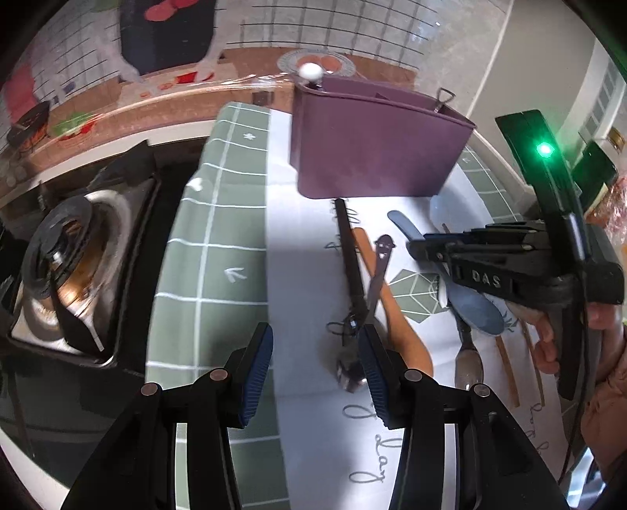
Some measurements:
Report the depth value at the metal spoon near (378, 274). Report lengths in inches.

7.6 inches.

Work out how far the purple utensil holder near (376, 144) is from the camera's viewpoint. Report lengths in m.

0.189 meters.

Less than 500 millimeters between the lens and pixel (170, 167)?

Yes.

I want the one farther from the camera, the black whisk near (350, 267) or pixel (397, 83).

Pixel (397, 83).

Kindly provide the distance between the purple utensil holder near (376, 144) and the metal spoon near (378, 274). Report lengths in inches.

4.5 inches.

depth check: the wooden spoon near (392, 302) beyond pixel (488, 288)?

Yes.

